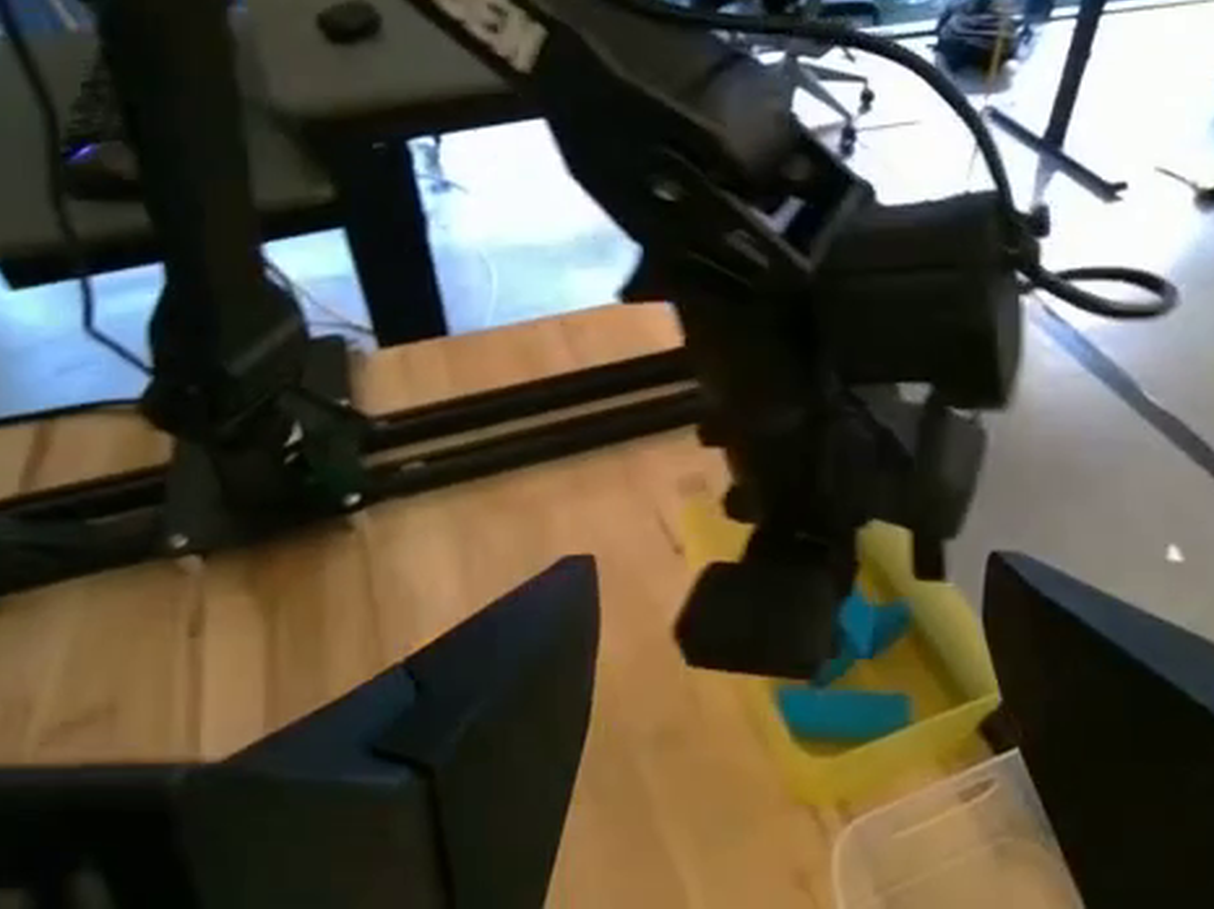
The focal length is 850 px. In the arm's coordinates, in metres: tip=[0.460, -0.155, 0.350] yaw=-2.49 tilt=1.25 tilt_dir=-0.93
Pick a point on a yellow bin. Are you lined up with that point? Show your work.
Yellow bin: pixel (933, 665)
Where the gripper would land if lowered straight down: below the picture
Error right in the picture ≈ 0.123 m
Error up in the picture ≈ 0.237 m
Picture right, in the arm's axes = (cos(yaw), sin(yaw)) = (cos(-2.49), sin(-2.49)) = (-0.795, -0.606)
Picture up, in the arm's axes = (-sin(yaw), cos(yaw)) = (0.606, -0.795)
Move = error right * picture right + error up * picture up = 0.123 * (-0.795, -0.606) + 0.237 * (0.606, -0.795) = (0.046, -0.263) m
Goal = tip + move = (0.460, -0.155) + (0.046, -0.263) = (0.506, -0.418) m
Distance to move = sqrt(0.046^2 + (-0.263)^2) = 0.267 m
Lined up (within 0.02 m)? 0.267 >= 0.02, so no
